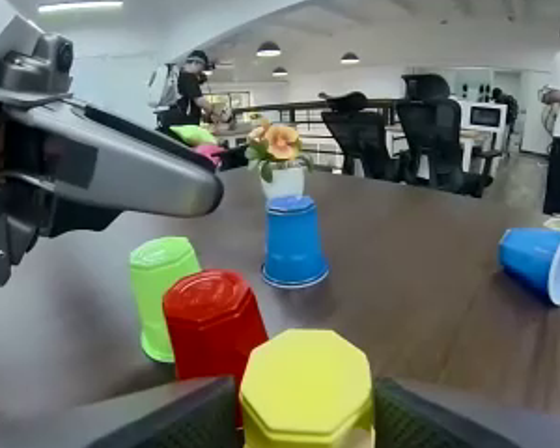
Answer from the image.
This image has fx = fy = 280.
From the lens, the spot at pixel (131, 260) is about 19 cm away.
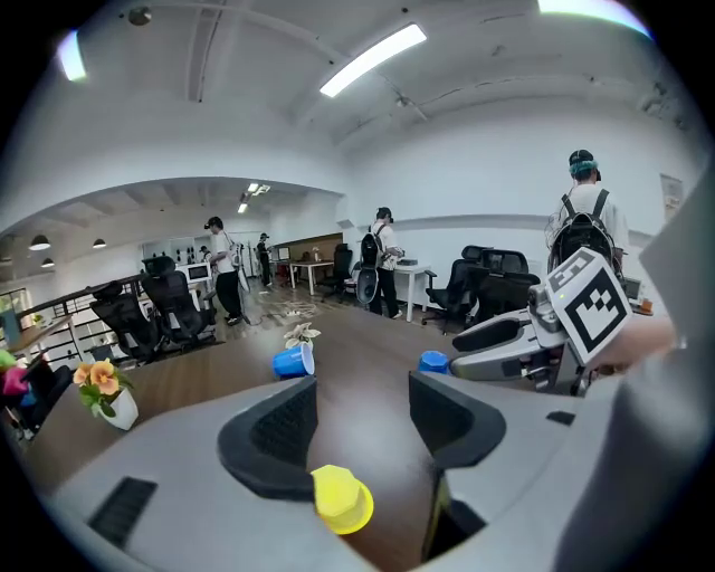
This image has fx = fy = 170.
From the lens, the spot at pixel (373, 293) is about 203 cm away.
